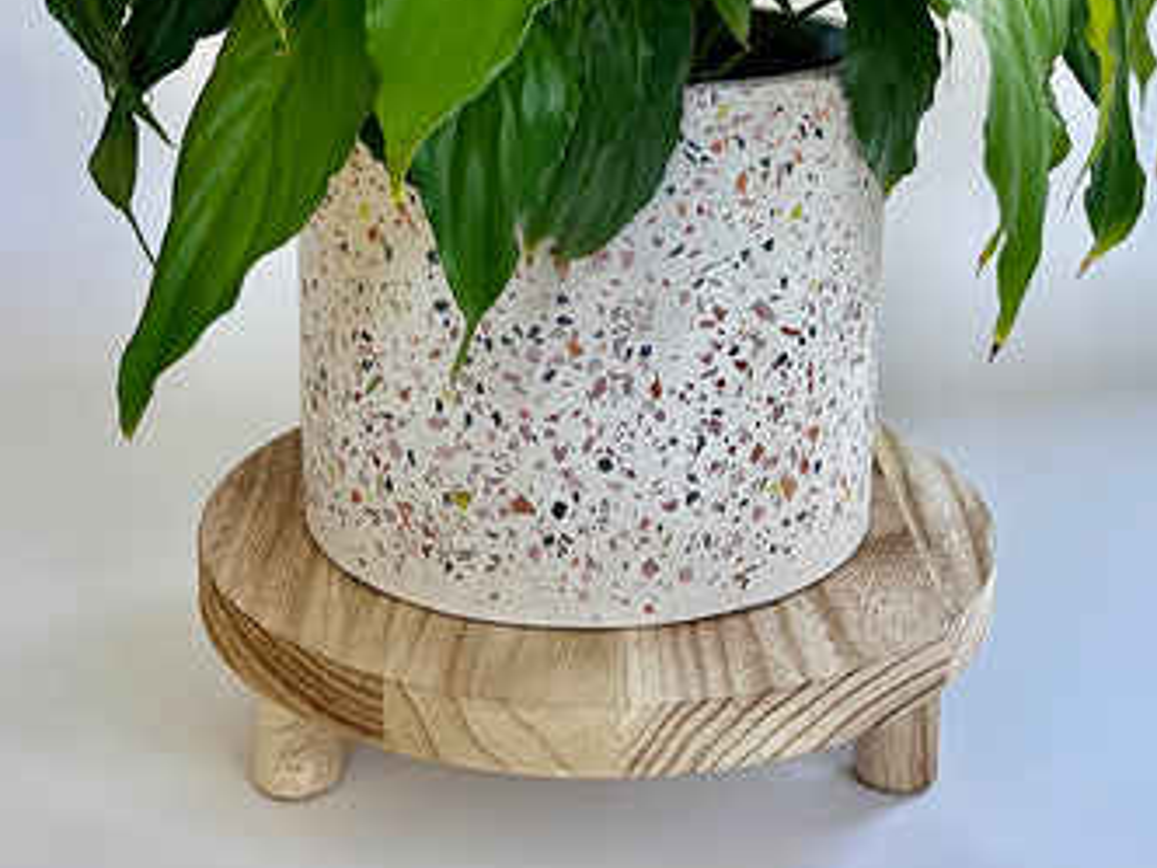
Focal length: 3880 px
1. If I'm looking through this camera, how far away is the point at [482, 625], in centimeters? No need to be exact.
103 centimeters.
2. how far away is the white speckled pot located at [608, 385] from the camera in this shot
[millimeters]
1019 millimeters.
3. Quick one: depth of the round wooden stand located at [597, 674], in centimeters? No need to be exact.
101 centimeters.
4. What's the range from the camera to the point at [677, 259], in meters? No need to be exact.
1.02 meters.
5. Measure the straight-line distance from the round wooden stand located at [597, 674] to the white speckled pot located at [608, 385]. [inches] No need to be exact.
3 inches.
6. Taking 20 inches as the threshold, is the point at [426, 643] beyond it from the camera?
Yep.
